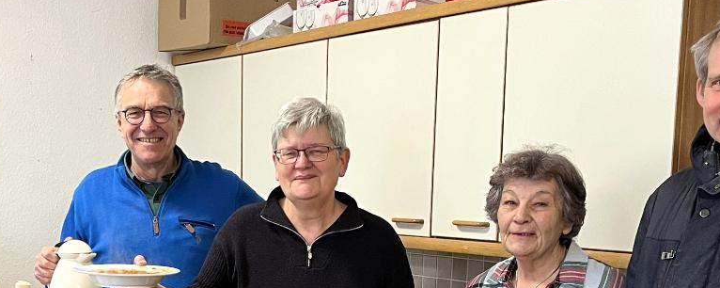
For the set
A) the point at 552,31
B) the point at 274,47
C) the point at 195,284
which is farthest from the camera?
the point at 274,47

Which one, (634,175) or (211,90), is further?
(211,90)

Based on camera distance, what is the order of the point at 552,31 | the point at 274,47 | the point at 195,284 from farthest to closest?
the point at 274,47 → the point at 552,31 → the point at 195,284

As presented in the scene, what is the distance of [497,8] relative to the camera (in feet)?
9.33

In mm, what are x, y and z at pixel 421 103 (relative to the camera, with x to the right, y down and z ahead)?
(185, -126, 3054)

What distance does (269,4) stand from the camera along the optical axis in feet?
13.2

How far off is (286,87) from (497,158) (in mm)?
1029

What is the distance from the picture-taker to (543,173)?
7.61ft

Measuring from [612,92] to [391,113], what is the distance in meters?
0.81

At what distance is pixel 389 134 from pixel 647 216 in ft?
3.96

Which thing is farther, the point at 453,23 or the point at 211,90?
the point at 211,90

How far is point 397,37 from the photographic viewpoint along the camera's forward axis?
10.2ft

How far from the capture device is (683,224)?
195cm

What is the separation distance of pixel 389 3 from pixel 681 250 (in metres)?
1.51

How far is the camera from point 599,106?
2568mm

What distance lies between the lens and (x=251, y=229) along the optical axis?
2264mm

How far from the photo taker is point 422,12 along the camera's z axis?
9.97 feet

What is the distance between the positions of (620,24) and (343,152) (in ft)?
2.56

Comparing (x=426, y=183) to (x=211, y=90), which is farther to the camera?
(x=211, y=90)

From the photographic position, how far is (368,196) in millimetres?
3256

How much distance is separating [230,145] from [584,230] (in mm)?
1735

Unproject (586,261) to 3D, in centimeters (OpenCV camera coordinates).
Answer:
(50, 26, 228)

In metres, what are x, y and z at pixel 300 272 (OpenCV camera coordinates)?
(-0.13, 0.29, 2.20)
